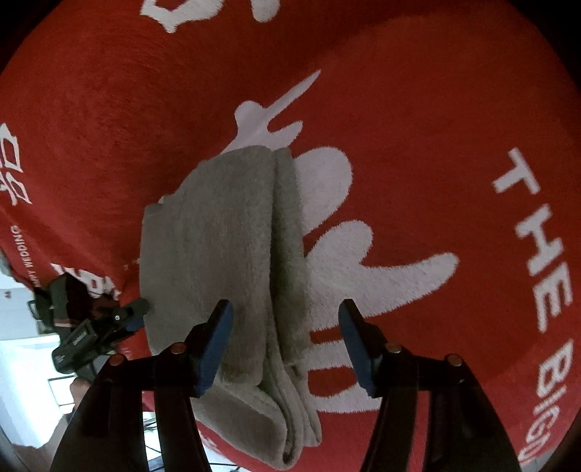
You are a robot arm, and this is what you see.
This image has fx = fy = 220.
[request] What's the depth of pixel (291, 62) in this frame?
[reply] 16 cm
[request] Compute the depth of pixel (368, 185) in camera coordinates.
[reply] 13 cm
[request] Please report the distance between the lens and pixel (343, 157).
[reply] 14 cm
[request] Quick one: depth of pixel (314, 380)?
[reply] 14 cm
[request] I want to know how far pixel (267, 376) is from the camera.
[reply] 13 cm
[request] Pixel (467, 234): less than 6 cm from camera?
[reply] No
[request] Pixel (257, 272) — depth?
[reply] 13 cm
